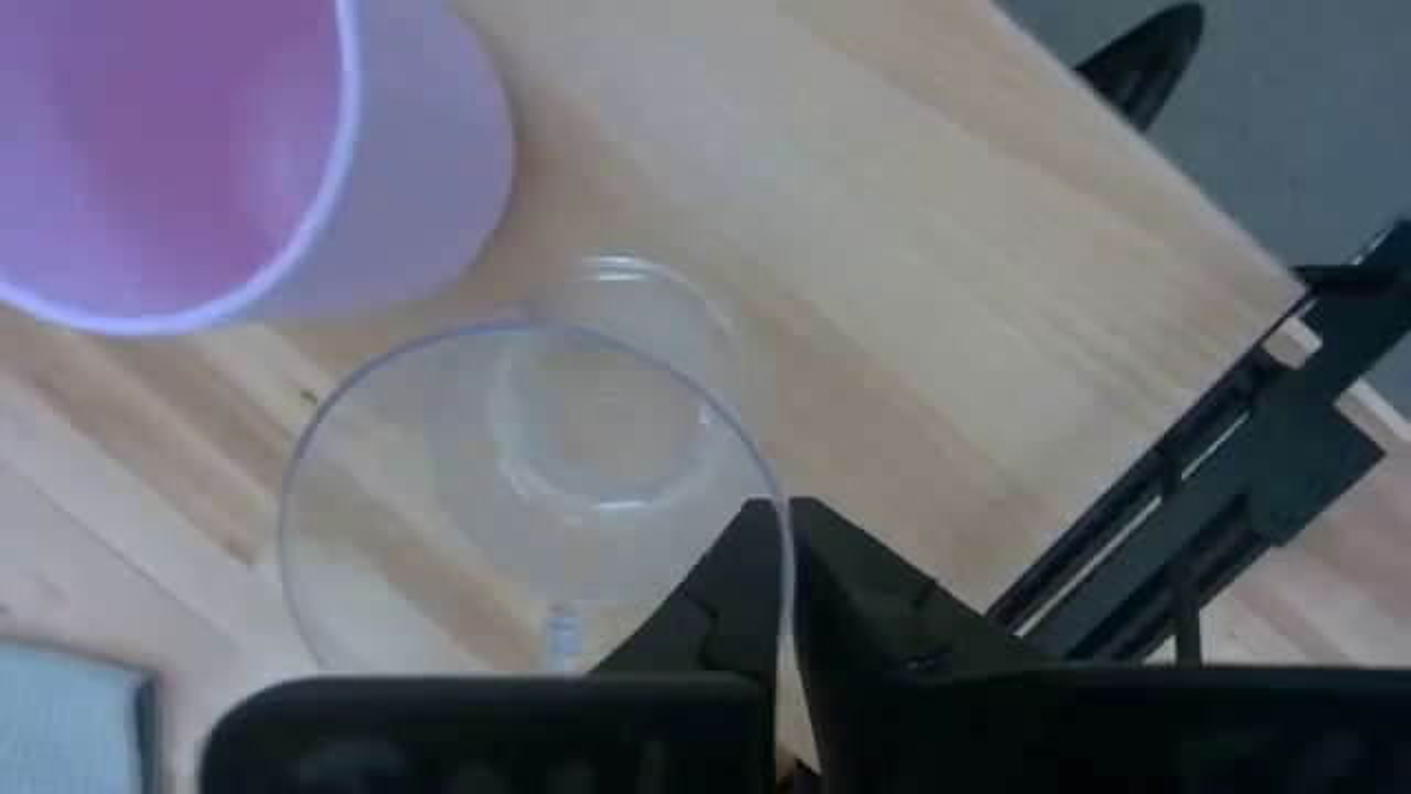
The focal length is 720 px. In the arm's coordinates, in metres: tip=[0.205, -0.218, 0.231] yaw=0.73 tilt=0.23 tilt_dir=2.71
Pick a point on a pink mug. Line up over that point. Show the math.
Pink mug: pixel (199, 153)
Spot straight below the gripper: (777, 416)
Error right in the picture ~ -0.139 m
Error up in the picture ~ 0.069 m
Picture right, in the arm's axes = (cos(yaw), sin(yaw)) = (cos(0.73), sin(0.73)) = (0.745, 0.667)
Picture up, in the arm's axes = (-sin(yaw), cos(yaw)) = (-0.667, 0.745)
Move = error right * picture right + error up * picture up = -0.139 * (0.745, 0.667) + 0.069 * (-0.667, 0.745) = (-0.150, -0.041) m
New position = tip + move = (0.205, -0.218) + (-0.150, -0.041) = (0.055, -0.259) m
Distance to move = sqrt((-0.150)**2 + (-0.041)**2) = 0.156 m
Lined up before moving (within 0.02 m)? 0.156 >= 0.02, so no
